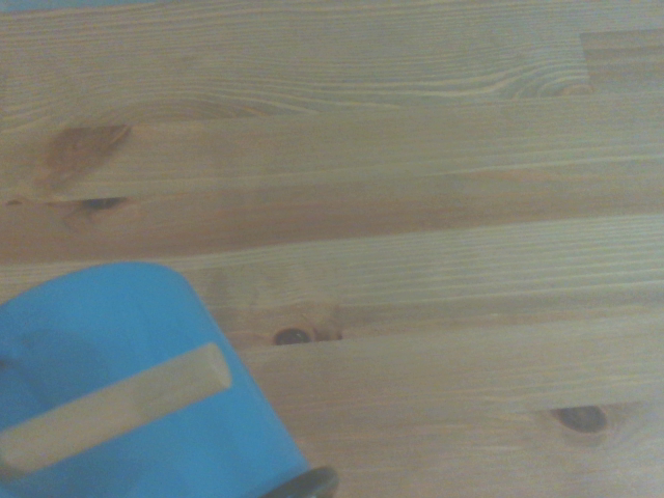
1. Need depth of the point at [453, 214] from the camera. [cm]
approx. 36.1 centimeters
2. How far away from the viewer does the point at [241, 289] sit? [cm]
approx. 34.6 centimeters
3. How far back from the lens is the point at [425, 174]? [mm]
approx. 368 millimeters
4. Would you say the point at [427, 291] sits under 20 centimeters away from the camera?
no
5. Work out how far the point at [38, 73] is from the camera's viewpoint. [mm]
approx. 386 millimeters
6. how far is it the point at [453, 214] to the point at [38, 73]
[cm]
approx. 26.4 centimeters
